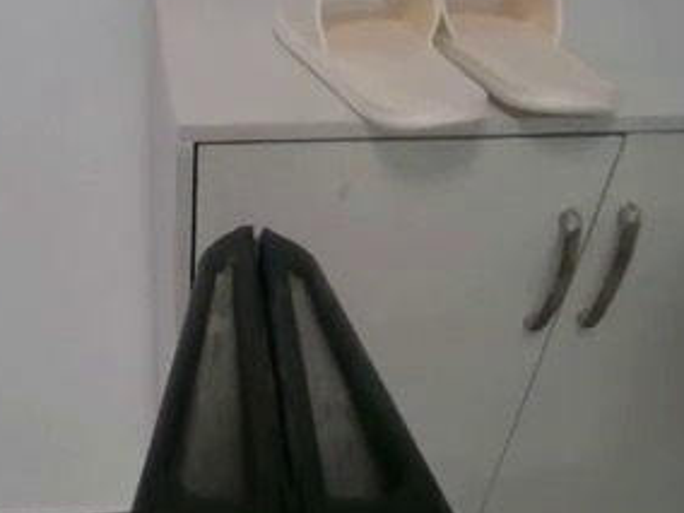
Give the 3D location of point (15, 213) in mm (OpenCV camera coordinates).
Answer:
(-304, -42, 694)

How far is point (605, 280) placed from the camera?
1.753 feet

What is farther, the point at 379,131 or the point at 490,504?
the point at 490,504

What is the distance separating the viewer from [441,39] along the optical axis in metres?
0.492

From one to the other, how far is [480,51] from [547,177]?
0.268ft

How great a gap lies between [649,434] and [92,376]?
53.0 centimetres

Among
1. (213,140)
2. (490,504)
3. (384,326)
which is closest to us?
(213,140)

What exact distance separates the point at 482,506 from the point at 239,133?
1.328ft

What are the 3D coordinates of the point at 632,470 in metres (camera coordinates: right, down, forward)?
(0.226, 0.172, 0.672)

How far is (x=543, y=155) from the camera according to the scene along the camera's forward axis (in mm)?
474

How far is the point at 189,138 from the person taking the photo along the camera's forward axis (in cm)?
40.0

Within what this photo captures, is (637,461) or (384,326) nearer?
(384,326)

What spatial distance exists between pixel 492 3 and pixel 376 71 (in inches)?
4.85

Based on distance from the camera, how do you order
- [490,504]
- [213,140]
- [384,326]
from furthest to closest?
[490,504]
[384,326]
[213,140]

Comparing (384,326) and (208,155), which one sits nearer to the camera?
(208,155)

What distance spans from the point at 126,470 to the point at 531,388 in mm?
535

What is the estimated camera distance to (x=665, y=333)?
586 millimetres

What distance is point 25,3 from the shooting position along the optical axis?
1.989ft

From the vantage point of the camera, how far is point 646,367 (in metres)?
0.601

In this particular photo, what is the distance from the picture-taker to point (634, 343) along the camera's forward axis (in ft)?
1.918

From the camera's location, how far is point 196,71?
0.452 m

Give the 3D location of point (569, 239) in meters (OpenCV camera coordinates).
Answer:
(0.132, -0.010, 0.504)

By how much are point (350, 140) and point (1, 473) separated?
0.673m
